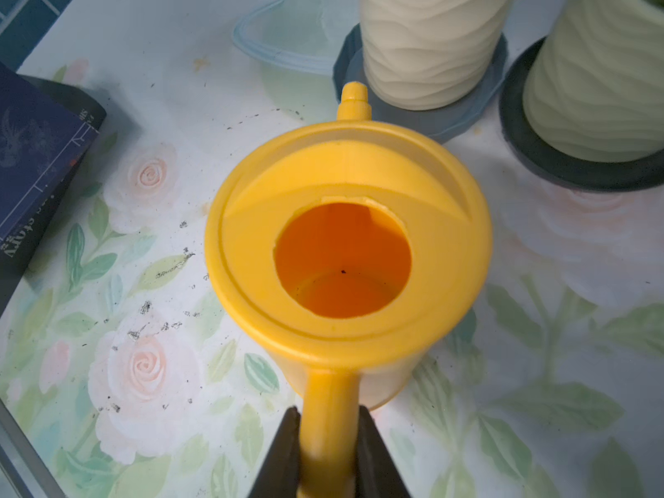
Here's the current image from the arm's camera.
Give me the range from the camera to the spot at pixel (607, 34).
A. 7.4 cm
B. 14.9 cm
B
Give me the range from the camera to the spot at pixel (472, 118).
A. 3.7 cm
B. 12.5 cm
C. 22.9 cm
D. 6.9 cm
C
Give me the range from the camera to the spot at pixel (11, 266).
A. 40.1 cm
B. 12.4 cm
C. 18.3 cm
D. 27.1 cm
D
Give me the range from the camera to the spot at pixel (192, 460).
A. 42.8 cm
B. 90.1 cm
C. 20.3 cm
C
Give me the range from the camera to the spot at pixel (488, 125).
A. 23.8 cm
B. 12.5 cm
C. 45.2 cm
A
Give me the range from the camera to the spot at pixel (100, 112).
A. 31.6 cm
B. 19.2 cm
A
